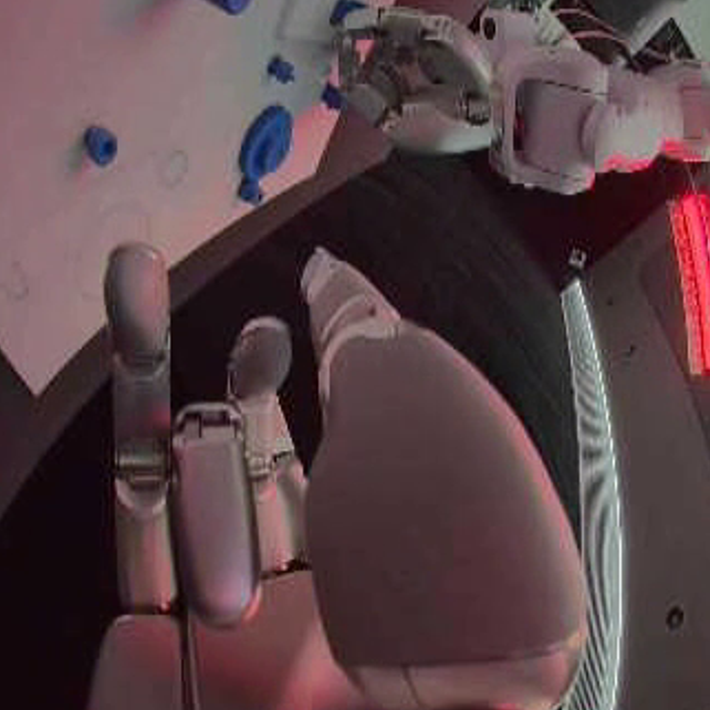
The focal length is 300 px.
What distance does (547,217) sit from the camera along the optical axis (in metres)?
2.247

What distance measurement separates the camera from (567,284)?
2.309m

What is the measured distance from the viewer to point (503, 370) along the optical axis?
4.535ft

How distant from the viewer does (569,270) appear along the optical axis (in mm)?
2286

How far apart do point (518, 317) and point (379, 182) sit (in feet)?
3.407

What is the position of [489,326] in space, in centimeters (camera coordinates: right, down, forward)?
(69.9, -12.9, 146.7)

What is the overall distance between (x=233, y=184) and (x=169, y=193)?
0.080 metres

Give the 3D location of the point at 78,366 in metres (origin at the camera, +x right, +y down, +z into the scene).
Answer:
(-0.226, 0.001, 0.180)

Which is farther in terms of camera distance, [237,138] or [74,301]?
[237,138]

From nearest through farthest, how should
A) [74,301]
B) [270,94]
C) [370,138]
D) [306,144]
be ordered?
[74,301]
[270,94]
[306,144]
[370,138]

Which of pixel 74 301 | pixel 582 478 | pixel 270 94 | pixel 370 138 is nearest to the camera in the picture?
pixel 74 301

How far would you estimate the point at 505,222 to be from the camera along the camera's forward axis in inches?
89.35

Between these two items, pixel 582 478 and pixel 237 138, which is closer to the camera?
pixel 237 138

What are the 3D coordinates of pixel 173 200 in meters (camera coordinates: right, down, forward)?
(-0.133, -0.096, 0.188)

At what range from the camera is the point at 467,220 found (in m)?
1.862

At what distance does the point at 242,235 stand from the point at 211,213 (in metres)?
0.109

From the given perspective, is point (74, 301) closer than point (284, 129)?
Yes

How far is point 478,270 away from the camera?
1638 millimetres

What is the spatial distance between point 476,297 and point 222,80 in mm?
1546

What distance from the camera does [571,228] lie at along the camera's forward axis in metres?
2.227

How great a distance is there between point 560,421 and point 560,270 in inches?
53.77

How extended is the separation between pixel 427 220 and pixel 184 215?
5.103ft

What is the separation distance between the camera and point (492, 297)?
160.2 centimetres
